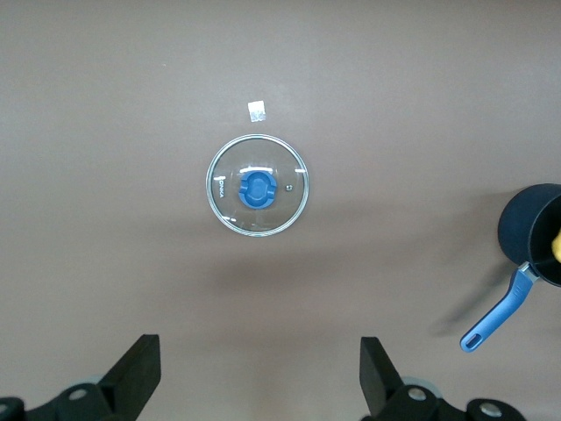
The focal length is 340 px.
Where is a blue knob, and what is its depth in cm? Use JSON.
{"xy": [258, 188], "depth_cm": 52.9}
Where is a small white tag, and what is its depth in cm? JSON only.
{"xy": [256, 107], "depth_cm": 54.9}
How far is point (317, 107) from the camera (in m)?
0.554
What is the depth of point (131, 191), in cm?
56.5
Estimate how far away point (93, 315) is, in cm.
60.5
